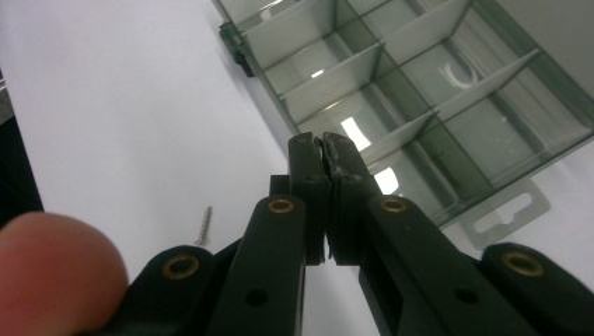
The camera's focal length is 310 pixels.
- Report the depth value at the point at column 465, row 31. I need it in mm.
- It's about 205 mm away.
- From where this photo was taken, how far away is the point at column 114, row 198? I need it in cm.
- The depth is 20.7 cm.
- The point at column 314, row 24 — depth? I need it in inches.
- 7.8 in from the camera.
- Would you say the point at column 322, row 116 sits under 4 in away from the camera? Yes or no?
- no
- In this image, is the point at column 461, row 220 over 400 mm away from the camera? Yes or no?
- no
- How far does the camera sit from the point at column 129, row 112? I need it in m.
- It's roughly 0.221 m from the lens.
